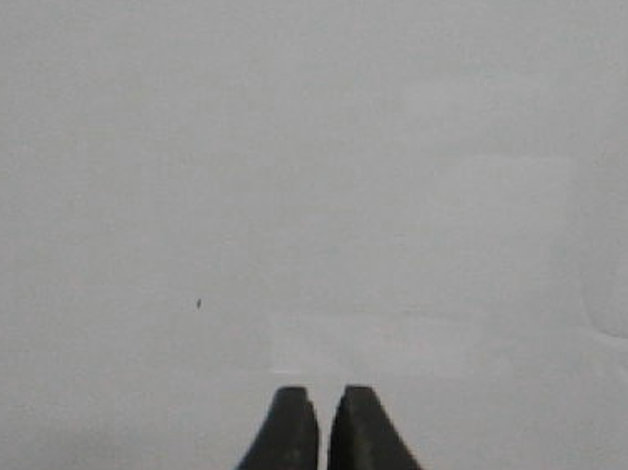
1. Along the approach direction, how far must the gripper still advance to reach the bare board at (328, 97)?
Approx. 11.6 cm.
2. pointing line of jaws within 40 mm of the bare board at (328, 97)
Yes.
